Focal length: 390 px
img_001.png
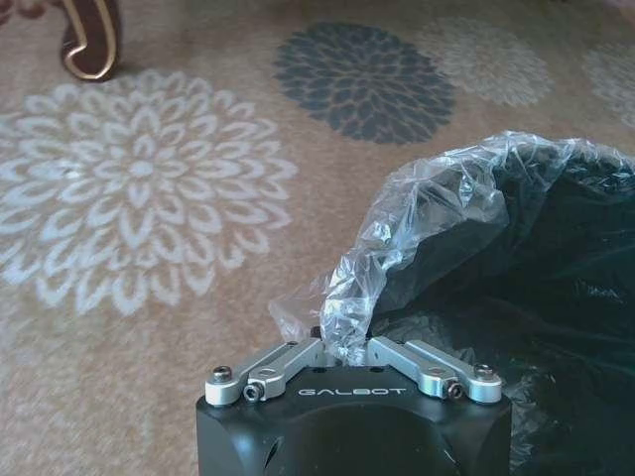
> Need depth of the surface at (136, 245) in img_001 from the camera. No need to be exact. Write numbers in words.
Five hundred two millimetres.
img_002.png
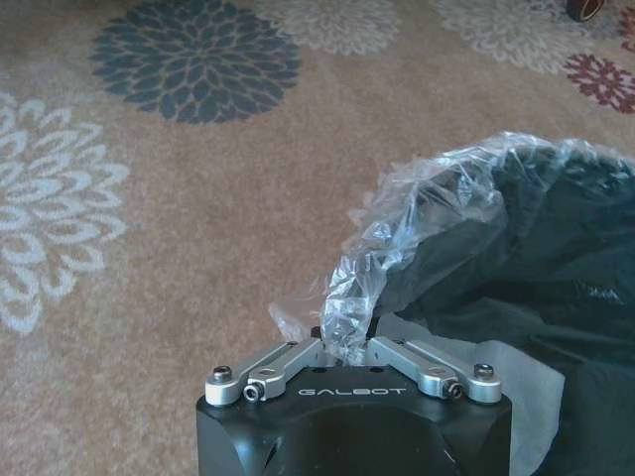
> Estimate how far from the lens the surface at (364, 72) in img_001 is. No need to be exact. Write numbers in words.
Seven hundred eighty-seven millimetres.
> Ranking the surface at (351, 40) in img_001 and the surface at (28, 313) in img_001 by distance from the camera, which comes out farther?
The surface at (351, 40) in img_001.
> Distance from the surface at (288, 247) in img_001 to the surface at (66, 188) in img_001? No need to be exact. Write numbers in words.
Three hundred nine millimetres.
